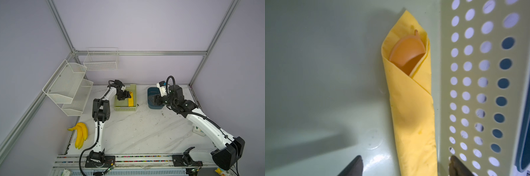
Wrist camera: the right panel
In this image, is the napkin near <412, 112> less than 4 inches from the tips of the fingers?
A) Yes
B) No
A
